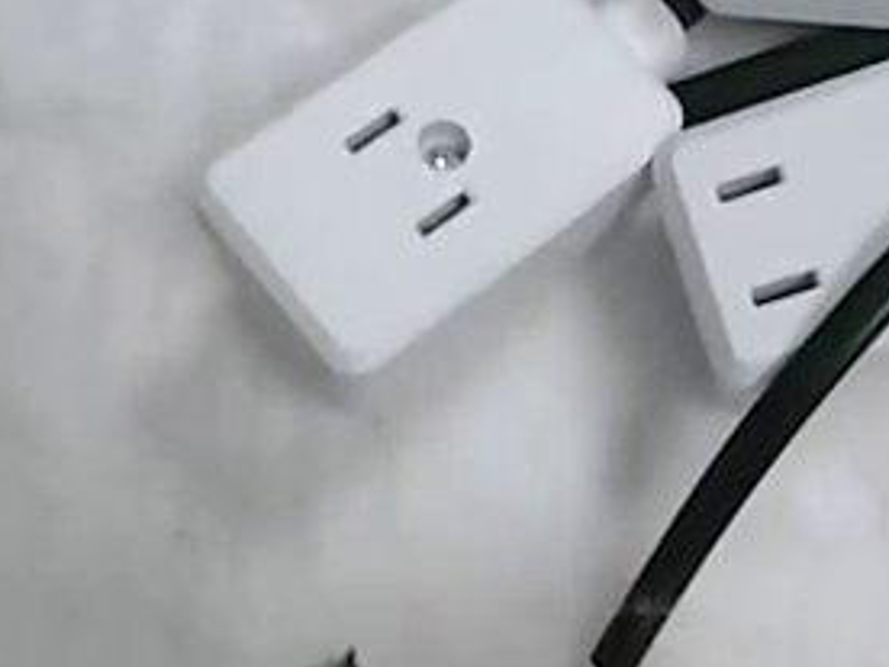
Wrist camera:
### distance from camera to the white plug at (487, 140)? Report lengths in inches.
5.4 inches

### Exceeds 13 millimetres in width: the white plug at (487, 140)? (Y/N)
Y

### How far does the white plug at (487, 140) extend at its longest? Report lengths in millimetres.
49 millimetres

